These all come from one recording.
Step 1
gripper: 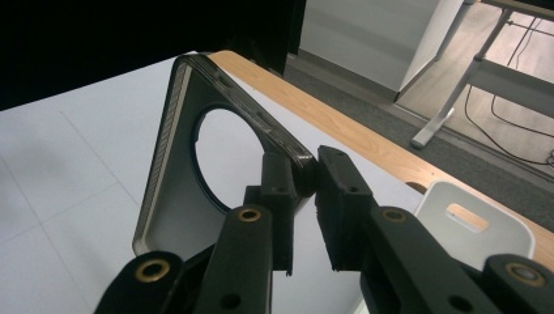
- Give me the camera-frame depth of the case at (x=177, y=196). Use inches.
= 6.8
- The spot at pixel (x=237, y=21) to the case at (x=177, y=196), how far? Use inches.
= 63.8
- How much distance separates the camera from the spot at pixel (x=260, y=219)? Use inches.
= 2.7
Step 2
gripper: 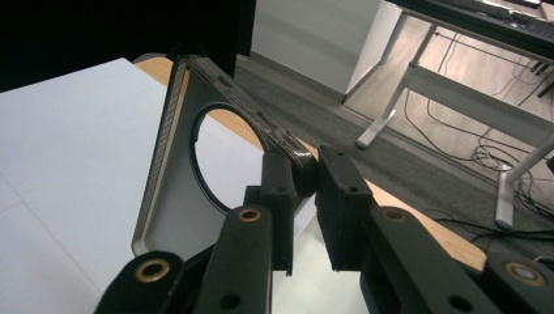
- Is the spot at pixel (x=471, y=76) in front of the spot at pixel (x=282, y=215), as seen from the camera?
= no
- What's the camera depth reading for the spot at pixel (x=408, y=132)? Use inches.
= 69.8
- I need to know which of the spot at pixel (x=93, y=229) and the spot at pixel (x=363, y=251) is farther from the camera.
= spot at pixel (x=93, y=229)
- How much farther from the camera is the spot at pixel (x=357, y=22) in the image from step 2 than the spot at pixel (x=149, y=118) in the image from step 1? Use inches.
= 42.6
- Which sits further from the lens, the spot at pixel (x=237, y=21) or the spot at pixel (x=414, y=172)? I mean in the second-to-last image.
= spot at pixel (x=237, y=21)
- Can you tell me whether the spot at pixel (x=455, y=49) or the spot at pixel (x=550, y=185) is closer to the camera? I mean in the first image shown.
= spot at pixel (x=550, y=185)
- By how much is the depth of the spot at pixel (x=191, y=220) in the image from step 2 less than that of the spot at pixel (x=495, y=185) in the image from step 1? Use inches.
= 47.1
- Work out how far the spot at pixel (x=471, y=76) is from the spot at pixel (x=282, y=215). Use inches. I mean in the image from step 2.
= 123.0
